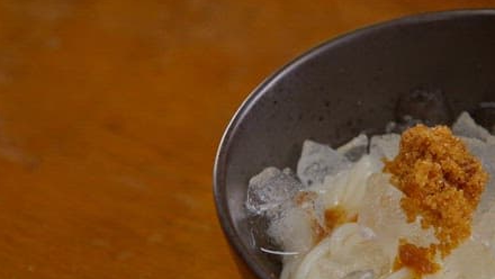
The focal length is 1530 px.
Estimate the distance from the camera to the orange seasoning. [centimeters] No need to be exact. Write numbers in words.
forty-seven centimetres

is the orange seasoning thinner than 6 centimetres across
yes

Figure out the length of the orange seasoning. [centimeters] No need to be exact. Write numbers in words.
five centimetres

